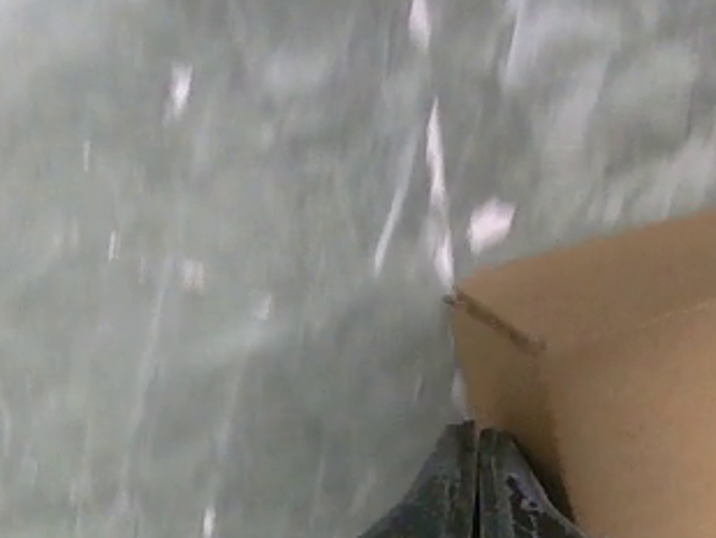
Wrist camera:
What depth would a depth sensor at the camera report for the spot at pixel x=415, y=195 (centimetres)? No need to be exact. Digits only.

16

At what distance from the camera does the spot at pixel x=443, y=423 appear (centimetres)? No need to be exact. Digits only.

17

the camera and the spot at pixel x=105, y=515 less than 6.3 cm apart? Write 1 for yes and 0 for no.

0

What's the distance to the spot at pixel x=703, y=434 from the camera position (centimetres)? No need to be exact. Digits only.

14

The spot at pixel x=517, y=133 is how far from the camera (centimetres)? No need to be exact. Digits only.

17

Depth reading at the spot at pixel x=195, y=346 (centimetres)? No need to be exact. Digits only.

16

what depth is the spot at pixel x=149, y=172 at
(in centimetres) No need to be exact. Digits only.

15

